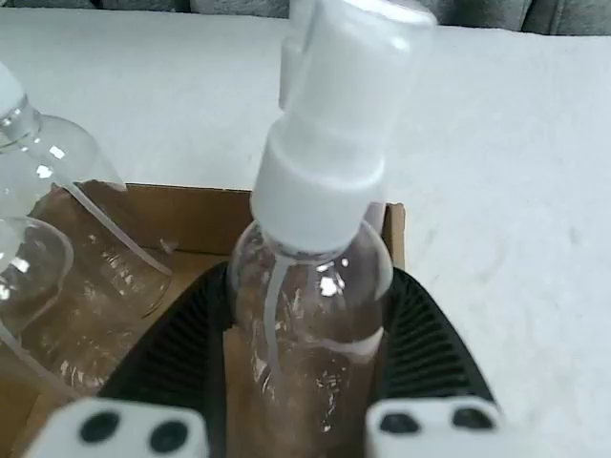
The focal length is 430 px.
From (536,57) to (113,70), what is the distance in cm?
34.1

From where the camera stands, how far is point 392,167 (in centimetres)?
27.7

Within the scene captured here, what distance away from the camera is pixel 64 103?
0.320 metres

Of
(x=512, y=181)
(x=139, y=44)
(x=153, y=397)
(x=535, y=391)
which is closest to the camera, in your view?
(x=153, y=397)

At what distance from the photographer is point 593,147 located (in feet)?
0.933

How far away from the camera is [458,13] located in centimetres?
37.3

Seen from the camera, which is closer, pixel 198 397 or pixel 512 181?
pixel 198 397

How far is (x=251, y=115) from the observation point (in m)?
0.310

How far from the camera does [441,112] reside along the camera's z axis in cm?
30.9

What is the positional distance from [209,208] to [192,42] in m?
0.232

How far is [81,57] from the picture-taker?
35.8 centimetres

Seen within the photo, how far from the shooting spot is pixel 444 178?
26.9 cm

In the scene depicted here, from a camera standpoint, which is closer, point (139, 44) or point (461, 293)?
point (461, 293)

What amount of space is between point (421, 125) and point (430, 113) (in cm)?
1.6

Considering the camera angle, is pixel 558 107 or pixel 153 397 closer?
pixel 153 397

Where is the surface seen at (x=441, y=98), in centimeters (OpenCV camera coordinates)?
(9.4, -9.7, 31.9)

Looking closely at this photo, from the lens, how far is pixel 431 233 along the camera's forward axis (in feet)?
0.797

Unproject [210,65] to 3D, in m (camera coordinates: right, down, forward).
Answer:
(-0.085, -0.133, 0.351)

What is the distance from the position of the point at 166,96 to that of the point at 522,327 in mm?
283

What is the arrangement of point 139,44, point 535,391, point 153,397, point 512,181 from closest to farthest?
point 153,397 → point 535,391 → point 512,181 → point 139,44

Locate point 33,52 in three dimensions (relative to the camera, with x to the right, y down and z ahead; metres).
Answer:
(-0.238, -0.150, 0.364)

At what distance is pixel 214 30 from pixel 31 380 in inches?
12.43

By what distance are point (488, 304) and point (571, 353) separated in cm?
4.1
